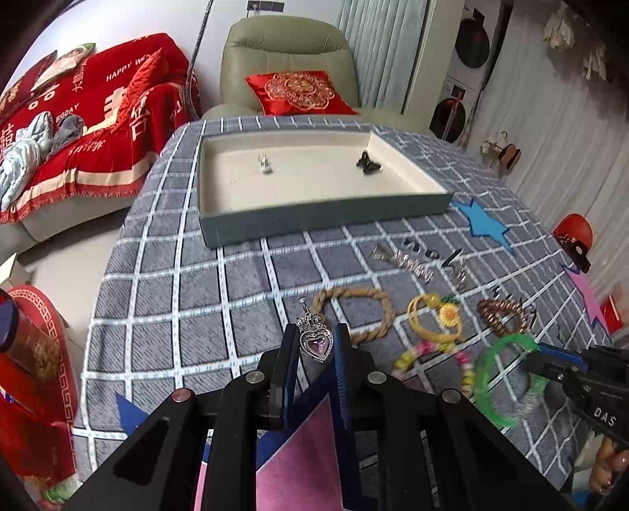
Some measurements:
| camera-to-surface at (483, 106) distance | 1.63 m |
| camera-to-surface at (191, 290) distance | 0.17 m |
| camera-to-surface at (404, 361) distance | 0.15 m |
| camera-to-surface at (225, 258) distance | 0.19 m |
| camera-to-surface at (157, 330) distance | 0.14 m |
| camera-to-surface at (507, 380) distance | 0.14 m |
